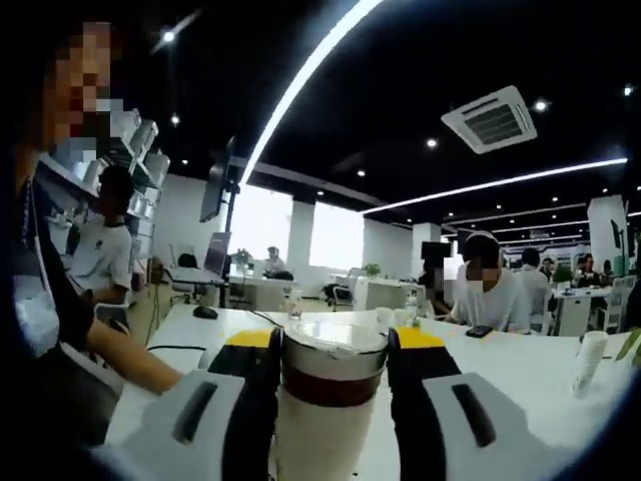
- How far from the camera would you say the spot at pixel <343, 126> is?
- Around 274.2 cm.
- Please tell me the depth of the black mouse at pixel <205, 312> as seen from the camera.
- It's roughly 63.7 cm from the lens.
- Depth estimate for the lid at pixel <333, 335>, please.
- Estimated at 9.8 cm.
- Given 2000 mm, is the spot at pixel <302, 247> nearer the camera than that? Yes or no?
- no
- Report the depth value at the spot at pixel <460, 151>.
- I'd estimate 269.0 cm.
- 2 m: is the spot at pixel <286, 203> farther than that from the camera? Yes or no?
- yes
